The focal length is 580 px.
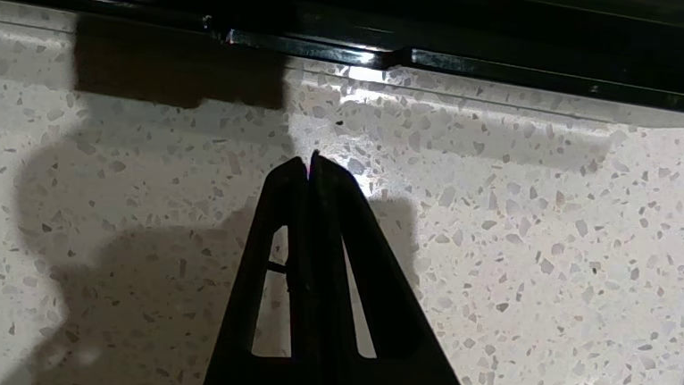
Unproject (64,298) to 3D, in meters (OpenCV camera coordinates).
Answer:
(-0.097, 0.037, 0.192)

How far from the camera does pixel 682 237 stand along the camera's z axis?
0.697 feet

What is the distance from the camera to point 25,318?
0.626 feet

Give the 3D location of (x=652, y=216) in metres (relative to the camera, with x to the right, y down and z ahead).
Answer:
(0.103, 0.008, 0.211)

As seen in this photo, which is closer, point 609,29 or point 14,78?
point 609,29

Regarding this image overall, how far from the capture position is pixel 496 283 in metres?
0.209

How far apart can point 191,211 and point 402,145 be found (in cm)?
7.4

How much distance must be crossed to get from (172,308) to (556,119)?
0.475ft

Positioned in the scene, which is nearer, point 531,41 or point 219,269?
point 531,41

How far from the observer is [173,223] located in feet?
0.633

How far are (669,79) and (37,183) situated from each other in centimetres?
18.7

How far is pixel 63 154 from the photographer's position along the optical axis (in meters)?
0.187

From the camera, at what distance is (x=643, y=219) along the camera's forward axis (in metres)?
0.211

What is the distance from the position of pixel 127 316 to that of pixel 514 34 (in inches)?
5.89

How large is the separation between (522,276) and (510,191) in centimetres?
3.0

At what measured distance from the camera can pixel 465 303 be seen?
0.682ft

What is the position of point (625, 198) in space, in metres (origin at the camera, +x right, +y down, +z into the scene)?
(0.094, 0.002, 0.210)

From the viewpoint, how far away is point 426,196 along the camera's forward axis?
201mm

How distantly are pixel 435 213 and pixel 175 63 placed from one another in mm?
100

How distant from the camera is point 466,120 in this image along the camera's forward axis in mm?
201

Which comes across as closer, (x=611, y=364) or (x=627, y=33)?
(x=627, y=33)
